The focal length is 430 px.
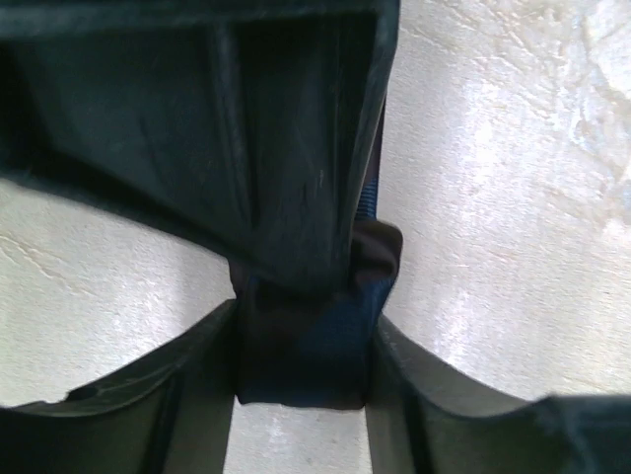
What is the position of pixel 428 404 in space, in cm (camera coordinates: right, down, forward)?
(1.7, 2.5, 6.4)

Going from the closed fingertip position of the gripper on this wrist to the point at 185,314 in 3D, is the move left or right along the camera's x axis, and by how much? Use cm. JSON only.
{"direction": "left", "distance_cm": 4.1}

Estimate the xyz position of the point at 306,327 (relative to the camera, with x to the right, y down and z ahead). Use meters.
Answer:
(-0.002, 0.023, 0.108)

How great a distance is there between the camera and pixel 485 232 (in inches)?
5.91

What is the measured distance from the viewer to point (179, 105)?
7.1 centimetres

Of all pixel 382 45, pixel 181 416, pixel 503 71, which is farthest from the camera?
pixel 503 71

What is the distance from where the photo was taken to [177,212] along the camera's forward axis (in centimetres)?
8.5

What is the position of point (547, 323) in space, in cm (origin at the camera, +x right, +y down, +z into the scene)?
(8.6, 3.2, 15.5)

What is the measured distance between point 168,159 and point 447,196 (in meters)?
0.10

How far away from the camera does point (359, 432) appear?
0.526 ft

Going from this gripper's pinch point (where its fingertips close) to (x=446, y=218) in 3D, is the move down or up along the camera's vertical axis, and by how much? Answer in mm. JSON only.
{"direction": "up", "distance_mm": 31}

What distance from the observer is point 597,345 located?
15.6 centimetres

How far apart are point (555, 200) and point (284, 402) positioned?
115 mm

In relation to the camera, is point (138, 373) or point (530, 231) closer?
point (138, 373)

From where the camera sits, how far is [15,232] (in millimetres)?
149

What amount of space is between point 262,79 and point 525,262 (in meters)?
0.12

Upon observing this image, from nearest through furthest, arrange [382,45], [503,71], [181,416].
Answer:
[382,45]
[181,416]
[503,71]

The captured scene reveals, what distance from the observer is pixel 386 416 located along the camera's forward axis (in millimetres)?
89

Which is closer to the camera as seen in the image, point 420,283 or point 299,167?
point 299,167

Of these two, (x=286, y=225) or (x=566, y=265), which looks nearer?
(x=286, y=225)

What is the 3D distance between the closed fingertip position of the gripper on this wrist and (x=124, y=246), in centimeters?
6.5

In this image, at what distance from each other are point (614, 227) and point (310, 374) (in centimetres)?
12.2

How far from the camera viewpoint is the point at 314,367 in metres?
0.11

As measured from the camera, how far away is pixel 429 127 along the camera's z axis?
0.14 metres

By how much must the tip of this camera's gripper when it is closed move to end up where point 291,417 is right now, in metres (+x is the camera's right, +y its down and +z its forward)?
(-0.004, 0.043, 0.011)

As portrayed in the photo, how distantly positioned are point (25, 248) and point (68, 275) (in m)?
0.02
